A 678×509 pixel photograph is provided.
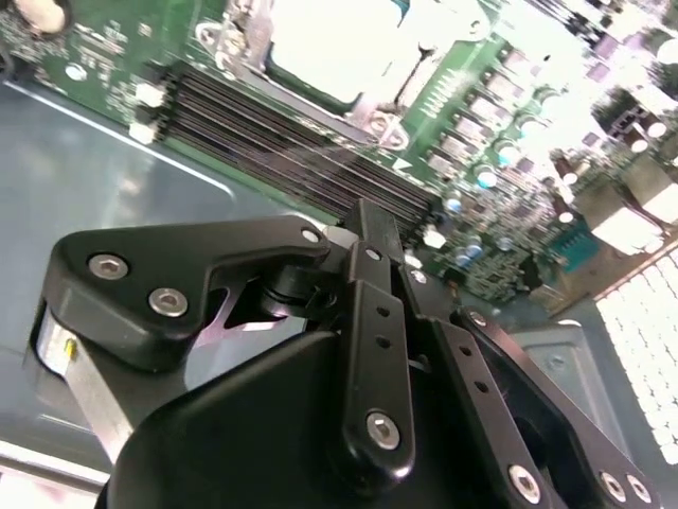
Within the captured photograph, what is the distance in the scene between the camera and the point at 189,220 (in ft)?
0.655

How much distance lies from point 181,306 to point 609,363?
18.4cm

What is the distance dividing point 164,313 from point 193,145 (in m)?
0.161

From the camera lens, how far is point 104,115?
0.692 ft

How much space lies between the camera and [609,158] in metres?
0.192

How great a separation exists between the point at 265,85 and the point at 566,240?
0.171 meters

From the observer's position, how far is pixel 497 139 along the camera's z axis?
0.192 meters

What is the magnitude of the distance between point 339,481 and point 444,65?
0.165 metres

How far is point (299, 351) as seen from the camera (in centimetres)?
8.3

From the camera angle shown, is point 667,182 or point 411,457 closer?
point 411,457

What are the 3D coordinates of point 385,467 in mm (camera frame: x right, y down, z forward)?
(7, 31, 60)

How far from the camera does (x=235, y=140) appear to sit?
0.207 m

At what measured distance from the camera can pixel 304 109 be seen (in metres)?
0.191

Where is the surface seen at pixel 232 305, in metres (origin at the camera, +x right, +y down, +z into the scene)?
(-0.026, 0.014, 0.104)

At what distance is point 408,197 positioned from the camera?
0.215 meters

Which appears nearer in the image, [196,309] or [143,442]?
[143,442]

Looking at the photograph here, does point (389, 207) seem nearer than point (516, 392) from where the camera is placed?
No

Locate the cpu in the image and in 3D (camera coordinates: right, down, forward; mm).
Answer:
[318,44], at (-8, -83, 168)
